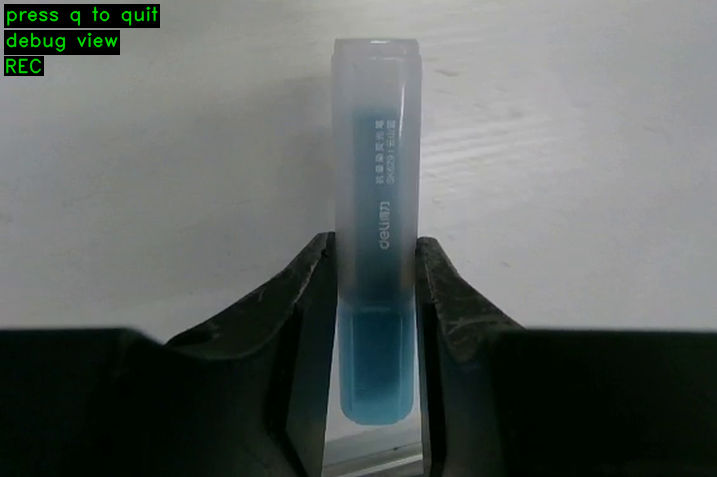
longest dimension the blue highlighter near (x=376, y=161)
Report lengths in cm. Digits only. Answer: 11.2
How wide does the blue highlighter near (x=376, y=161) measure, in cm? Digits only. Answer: 2.2
